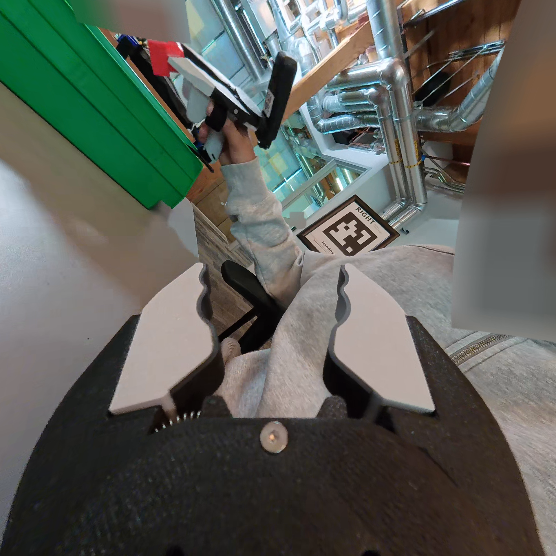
Is it the case that the spot at pixel 378,167 lies farther from the camera than the spot at pixel 135,307? Answer: yes
The spot at pixel 315,59 closer than the spot at pixel 553,388? Answer: no
The spot at pixel 379,204 vs the spot at pixel 84,399: how much deeper into the scene is the first in m? Just the number. Answer: 3.233
Camera-to-spot at pixel 412,313 range in m? Just the number. Answer: 0.262
what's the real distance the spot at pixel 379,204 to the spot at pixel 412,313
In m, please. Just the number. Answer: 3.464
What's the distance between the spot at pixel 378,167 and the spot at pixel 553,388 in m? Just the number. Answer: 3.476
